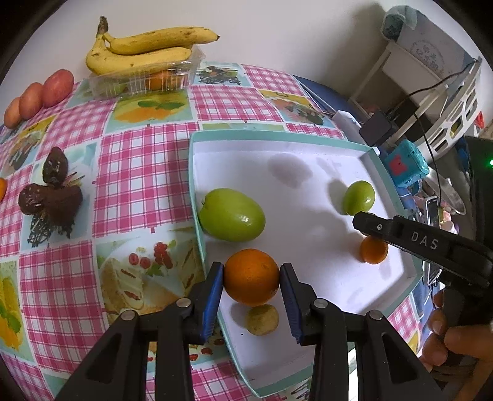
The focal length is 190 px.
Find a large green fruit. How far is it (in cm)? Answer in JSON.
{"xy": [232, 214], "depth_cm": 13.1}
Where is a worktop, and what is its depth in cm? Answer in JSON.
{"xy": [145, 173], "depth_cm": 16.4}
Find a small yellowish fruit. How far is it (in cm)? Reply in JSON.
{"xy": [262, 319], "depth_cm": 12.2}
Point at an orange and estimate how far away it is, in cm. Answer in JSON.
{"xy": [251, 276], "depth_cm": 10.7}
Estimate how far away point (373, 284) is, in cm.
18.6
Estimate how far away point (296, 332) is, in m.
0.07
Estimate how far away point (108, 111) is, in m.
0.18
